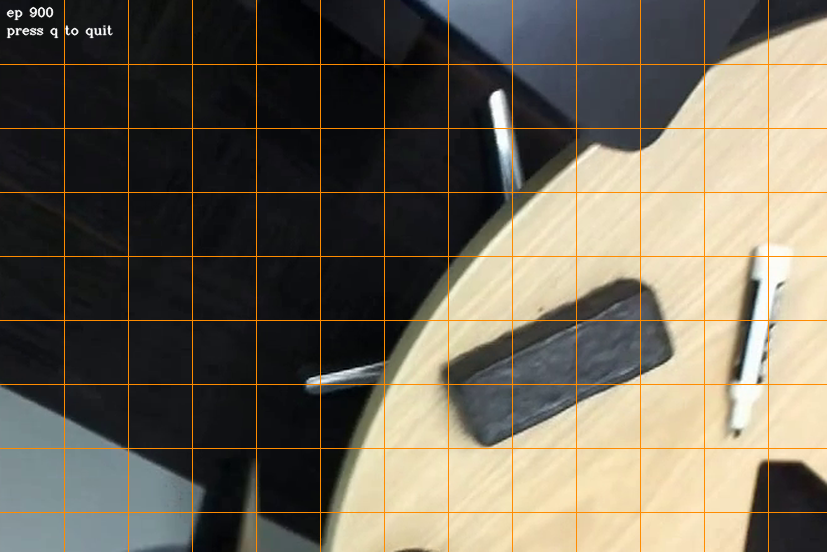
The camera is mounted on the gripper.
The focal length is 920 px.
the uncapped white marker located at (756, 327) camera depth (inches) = 21
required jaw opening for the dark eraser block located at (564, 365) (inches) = 2
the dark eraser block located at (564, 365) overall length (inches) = 5
